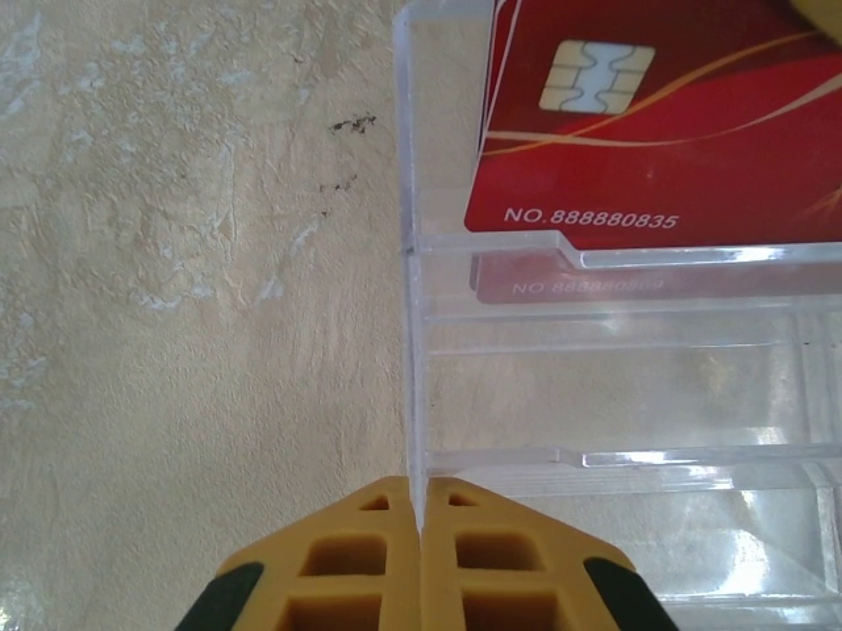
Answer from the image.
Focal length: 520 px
What advance is still needed to bring the fingertips level with the case near [619, 396]? Roughly 3.9 cm.
Shift needed to aim at the red card near [658, 118], excluding any forward motion? Right by 2.9 cm, up by 6.6 cm.
quick check: the case near [619, 396] left or right of the tool tip Right.
